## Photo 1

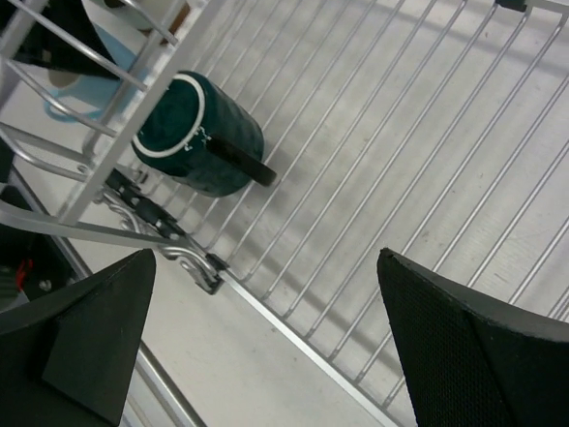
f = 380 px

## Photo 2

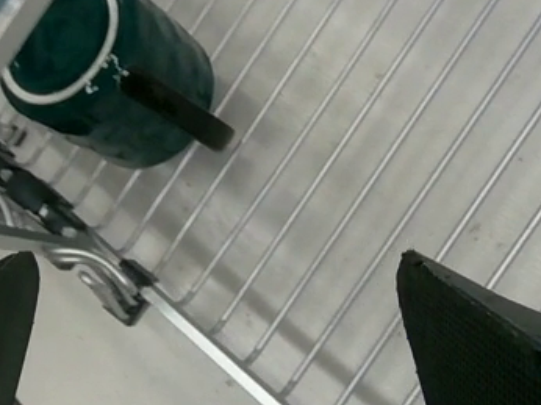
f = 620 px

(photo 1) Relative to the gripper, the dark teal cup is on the left.
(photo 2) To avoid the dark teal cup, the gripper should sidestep right.
